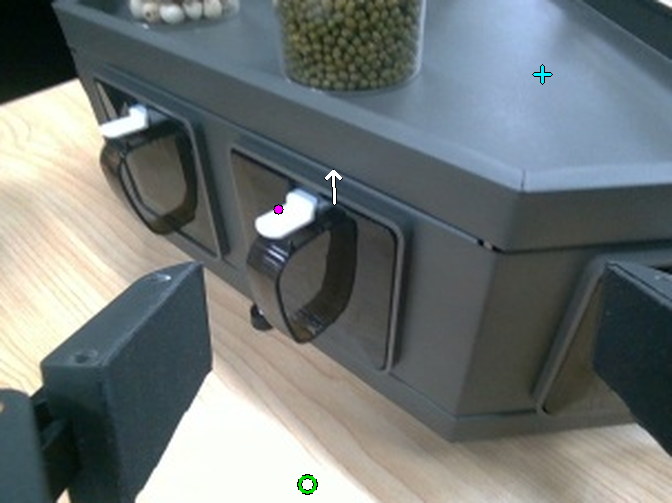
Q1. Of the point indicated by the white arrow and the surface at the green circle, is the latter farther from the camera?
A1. yes

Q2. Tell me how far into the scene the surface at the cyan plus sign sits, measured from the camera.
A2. 8.6 in

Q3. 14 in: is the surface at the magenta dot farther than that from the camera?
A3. no

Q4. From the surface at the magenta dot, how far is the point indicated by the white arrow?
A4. 1.0 in

